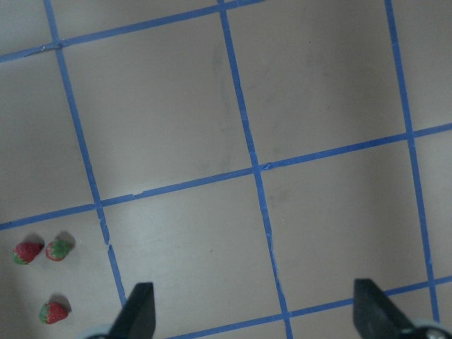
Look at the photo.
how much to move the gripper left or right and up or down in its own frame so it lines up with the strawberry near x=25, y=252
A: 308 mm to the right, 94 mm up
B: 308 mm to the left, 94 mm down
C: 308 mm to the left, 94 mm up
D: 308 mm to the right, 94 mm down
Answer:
B: 308 mm to the left, 94 mm down
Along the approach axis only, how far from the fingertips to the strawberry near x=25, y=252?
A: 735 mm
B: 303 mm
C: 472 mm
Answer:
B: 303 mm
